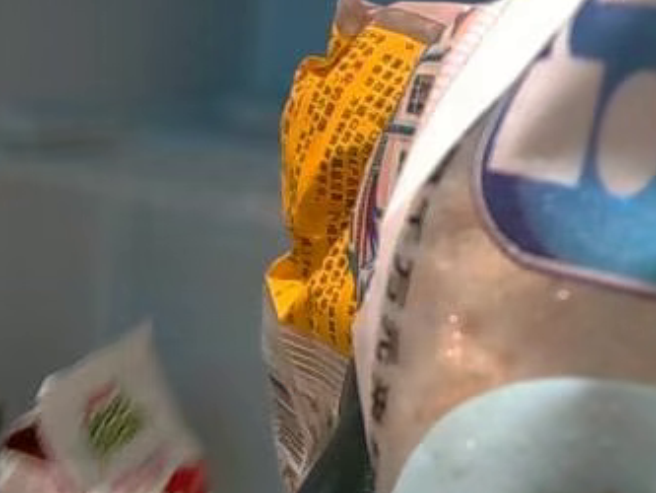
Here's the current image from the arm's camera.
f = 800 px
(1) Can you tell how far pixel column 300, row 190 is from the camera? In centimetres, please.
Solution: roughly 11.6 cm
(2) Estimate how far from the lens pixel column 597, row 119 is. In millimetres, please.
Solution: roughly 59 mm
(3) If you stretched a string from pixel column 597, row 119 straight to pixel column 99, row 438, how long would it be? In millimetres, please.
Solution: roughly 296 mm
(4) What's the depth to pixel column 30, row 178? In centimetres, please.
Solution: roughly 34.8 cm
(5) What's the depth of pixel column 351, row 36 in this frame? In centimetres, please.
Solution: roughly 11.8 cm
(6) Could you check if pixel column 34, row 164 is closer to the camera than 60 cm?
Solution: yes
